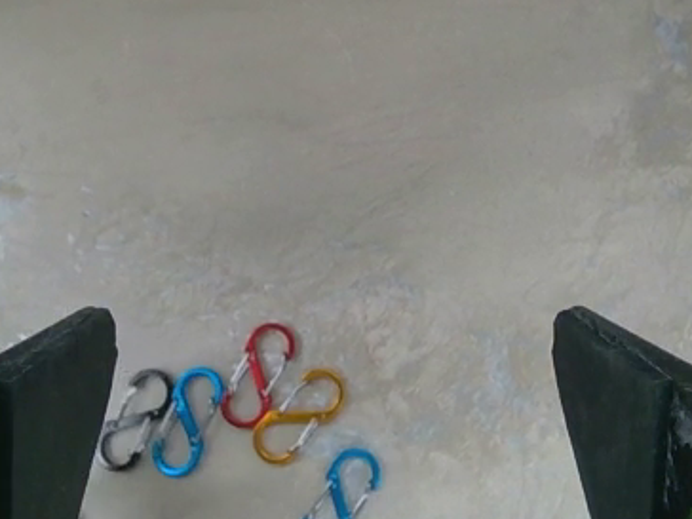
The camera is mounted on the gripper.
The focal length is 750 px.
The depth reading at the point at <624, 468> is 11.5 centimeters.
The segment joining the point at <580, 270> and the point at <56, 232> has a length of 25.7 centimeters.
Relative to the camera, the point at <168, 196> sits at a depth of 37.1 centimeters.
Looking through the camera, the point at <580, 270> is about 34.5 centimeters away.
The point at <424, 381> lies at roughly 34.5 centimeters from the camera.
